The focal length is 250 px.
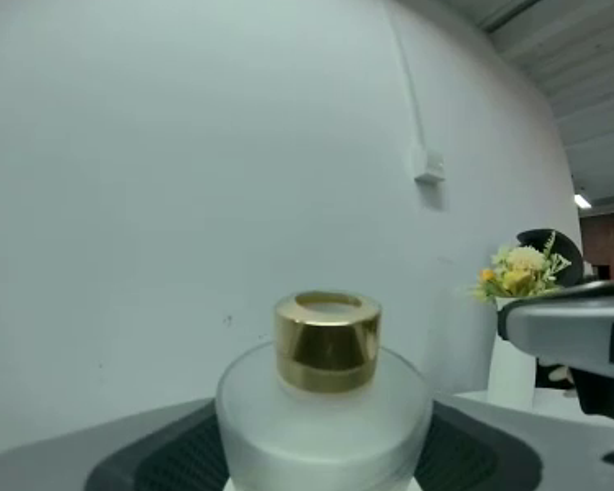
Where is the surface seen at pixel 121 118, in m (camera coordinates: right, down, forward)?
(-0.352, -0.251, 0.398)

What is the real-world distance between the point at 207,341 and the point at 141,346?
0.113m

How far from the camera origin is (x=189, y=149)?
436mm

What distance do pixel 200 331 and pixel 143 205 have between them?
0.241 metres

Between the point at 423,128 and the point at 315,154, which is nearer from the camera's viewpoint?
the point at 315,154

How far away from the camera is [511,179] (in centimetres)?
86.8

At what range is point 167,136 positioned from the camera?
16.73 inches

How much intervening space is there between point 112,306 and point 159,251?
4.90 inches

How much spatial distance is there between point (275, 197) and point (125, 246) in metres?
0.284

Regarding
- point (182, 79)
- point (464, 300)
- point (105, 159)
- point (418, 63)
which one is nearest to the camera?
point (105, 159)

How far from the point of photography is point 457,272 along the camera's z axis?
0.636 metres

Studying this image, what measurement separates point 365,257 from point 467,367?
1.620ft

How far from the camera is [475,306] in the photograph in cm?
64.7

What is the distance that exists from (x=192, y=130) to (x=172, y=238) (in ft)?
0.698

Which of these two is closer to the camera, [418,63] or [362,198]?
[362,198]

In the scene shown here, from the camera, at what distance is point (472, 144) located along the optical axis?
0.780 meters

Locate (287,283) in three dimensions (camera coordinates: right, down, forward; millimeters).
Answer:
(-37, 72, 460)

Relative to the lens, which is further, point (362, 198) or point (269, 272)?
point (362, 198)

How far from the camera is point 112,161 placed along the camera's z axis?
0.382 m

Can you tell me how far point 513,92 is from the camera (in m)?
1.114

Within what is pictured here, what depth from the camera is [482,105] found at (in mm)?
882

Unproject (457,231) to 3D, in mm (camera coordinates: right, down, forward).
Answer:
(443, -51, 662)

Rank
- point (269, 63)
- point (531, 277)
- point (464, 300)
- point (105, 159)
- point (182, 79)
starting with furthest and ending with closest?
1. point (464, 300)
2. point (269, 63)
3. point (182, 79)
4. point (105, 159)
5. point (531, 277)
